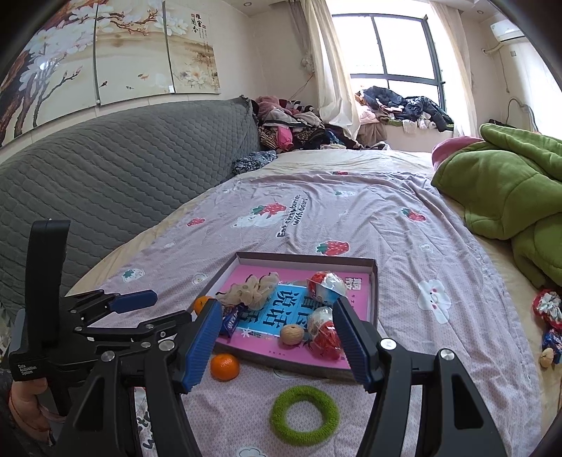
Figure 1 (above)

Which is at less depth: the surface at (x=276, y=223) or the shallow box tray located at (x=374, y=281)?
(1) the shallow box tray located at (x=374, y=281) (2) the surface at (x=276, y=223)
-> 1
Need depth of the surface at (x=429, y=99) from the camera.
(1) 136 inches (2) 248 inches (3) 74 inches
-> 3
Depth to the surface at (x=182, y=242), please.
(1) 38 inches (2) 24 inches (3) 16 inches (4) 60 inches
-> 2
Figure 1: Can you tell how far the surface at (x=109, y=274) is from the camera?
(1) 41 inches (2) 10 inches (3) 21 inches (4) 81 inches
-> 3
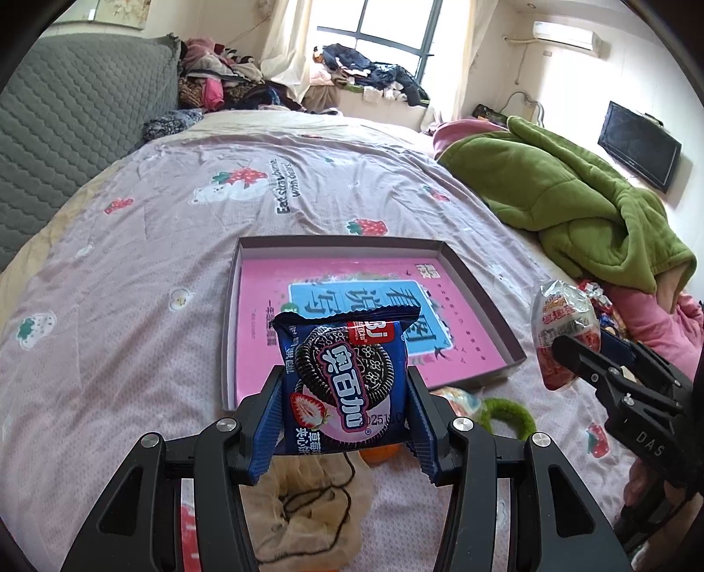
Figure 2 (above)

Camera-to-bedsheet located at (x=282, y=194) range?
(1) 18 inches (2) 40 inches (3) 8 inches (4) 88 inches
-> 1
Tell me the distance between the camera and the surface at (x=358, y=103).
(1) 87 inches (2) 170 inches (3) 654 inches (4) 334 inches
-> 1
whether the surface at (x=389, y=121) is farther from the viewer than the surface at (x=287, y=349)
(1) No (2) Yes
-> 2
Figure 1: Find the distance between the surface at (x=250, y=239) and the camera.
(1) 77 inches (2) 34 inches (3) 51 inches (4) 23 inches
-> 4
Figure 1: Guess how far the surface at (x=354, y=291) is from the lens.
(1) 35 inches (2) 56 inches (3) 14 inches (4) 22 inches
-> 3
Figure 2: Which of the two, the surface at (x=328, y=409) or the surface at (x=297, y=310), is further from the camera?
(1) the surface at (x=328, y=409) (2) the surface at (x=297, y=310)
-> 2
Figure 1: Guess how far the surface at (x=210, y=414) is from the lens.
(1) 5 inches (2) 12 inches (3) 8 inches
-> 3
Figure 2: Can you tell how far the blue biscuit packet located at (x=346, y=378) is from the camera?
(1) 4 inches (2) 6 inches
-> 1
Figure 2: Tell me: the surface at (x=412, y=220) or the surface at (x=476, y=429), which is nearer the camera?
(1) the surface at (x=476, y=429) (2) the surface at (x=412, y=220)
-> 1
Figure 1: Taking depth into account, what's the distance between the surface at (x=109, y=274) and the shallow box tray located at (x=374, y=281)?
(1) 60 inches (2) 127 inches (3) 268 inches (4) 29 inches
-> 4
